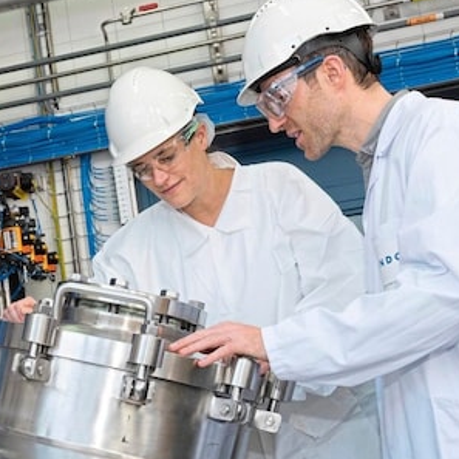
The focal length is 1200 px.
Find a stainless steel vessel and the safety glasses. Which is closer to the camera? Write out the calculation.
Stainless steel vessel: pixel (116, 382), depth ~ 196.2 cm
Safety glasses: pixel (166, 153), depth ~ 266.5 cm
Compare the depths: 196.2 < 266.5
Closer to the camera: stainless steel vessel
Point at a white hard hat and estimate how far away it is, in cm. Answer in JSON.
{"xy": [294, 30], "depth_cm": 221.6}
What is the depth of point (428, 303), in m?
1.961
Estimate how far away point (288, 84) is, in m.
2.220
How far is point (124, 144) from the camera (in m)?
2.696
